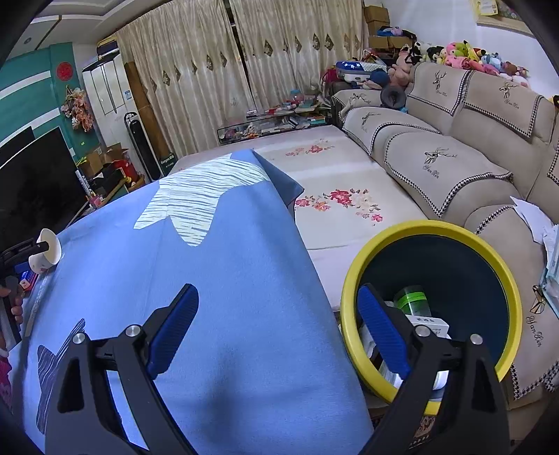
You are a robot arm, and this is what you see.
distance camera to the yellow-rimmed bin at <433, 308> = 27.0 centimeters.
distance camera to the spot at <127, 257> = 22.1 centimeters.
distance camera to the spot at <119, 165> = 171.8 centimeters.
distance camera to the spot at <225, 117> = 236.1 centimeters.
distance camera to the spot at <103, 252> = 23.7 centimeters.
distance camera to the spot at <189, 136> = 237.9 centimeters.
